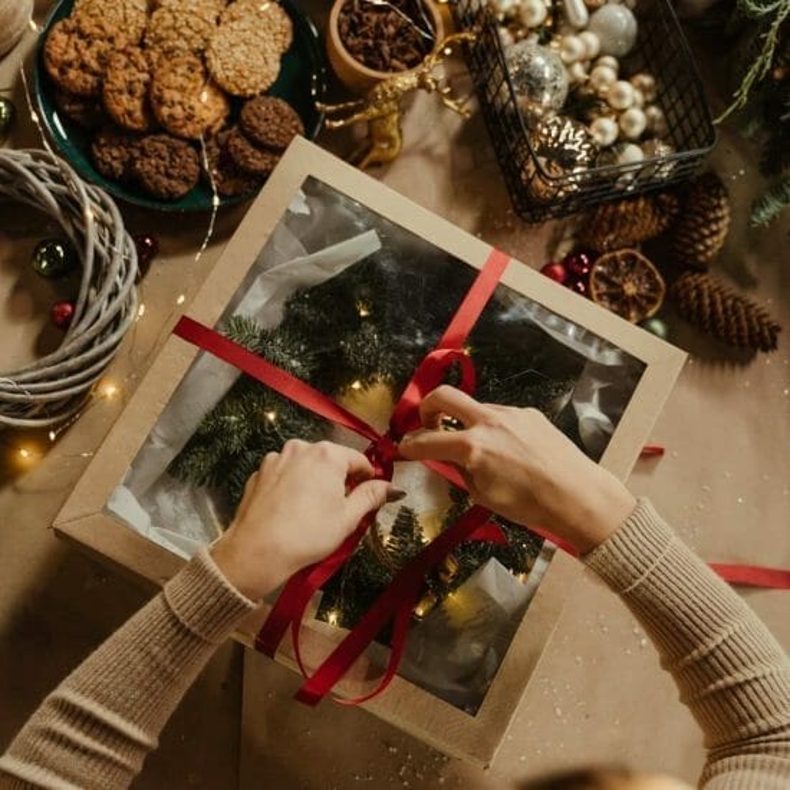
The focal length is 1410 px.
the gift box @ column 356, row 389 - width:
15 inches
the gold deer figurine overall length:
5 inches
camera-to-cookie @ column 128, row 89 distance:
44 inches
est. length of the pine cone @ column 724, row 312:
4 inches
